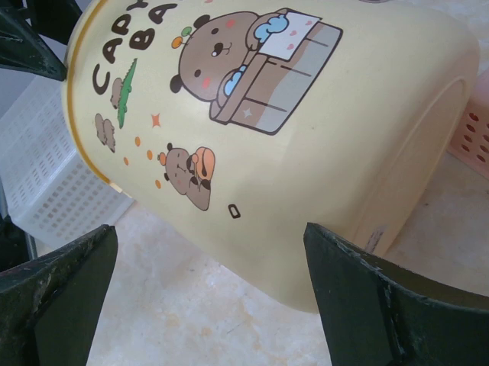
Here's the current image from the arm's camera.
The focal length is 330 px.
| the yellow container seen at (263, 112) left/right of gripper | right |
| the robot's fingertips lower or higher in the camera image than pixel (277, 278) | higher |
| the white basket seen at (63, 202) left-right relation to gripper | left |
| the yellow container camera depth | 16 cm |
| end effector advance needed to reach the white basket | 20 cm |
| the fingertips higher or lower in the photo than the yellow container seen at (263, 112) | lower |
